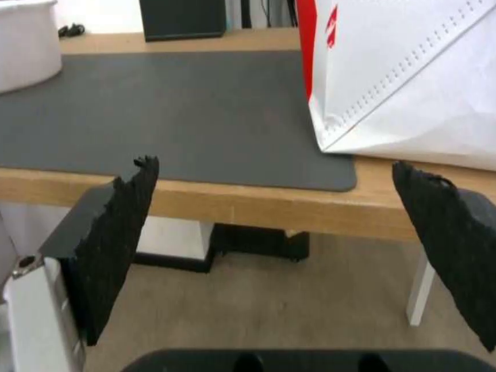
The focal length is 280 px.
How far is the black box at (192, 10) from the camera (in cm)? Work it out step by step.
Actual span ≈ 21.0 cm
Edges: (141, 14), (224, 9)
Span in the image = √((224 - 141)² + (14 - 9)²) = 83 px
Depth = focal length · actual span / span in the image = 280 · 21.0 / 83 = 70.8 cm
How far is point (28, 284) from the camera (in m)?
0.06
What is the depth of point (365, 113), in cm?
21.8
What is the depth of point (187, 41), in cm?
69.5
